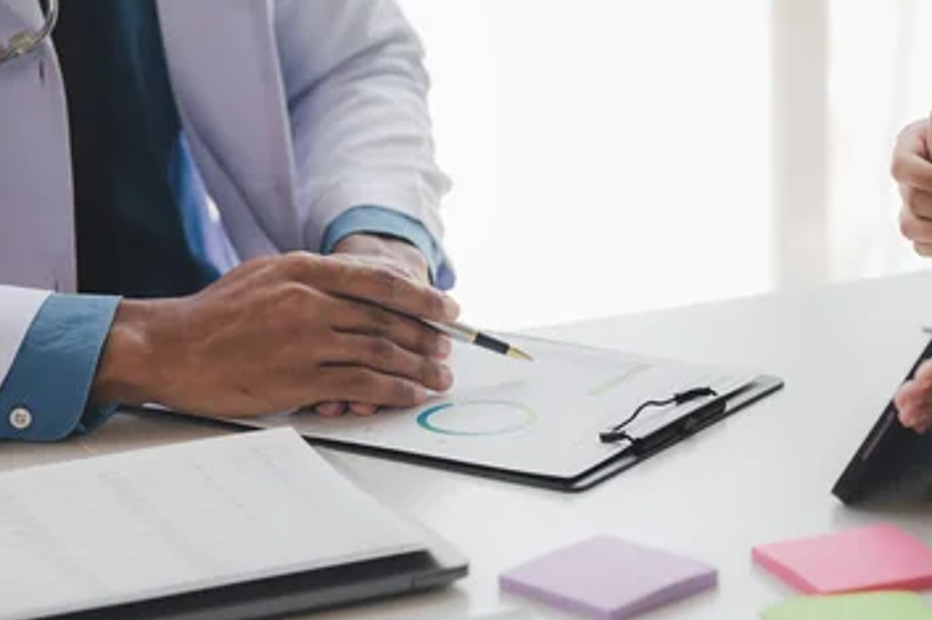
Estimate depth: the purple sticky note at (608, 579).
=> Roughly 1.31 metres.
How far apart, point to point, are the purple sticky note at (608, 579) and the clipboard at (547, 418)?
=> Roughly 0.23 metres.
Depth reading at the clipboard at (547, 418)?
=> Roughly 1.53 metres.
